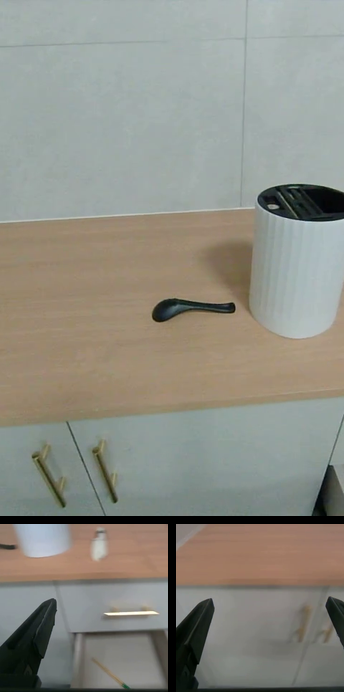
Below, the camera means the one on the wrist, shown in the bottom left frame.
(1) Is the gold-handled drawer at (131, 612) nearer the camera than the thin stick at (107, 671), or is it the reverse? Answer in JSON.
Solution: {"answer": "gold-handled drawer"}
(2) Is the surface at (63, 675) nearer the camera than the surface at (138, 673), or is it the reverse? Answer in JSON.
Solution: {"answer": "surface at (138, 673)"}
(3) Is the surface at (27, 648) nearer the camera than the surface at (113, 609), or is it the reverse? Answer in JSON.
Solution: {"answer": "surface at (27, 648)"}
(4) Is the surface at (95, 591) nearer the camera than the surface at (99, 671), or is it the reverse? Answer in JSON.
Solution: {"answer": "surface at (95, 591)"}
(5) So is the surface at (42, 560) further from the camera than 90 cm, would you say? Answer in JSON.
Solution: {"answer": false}
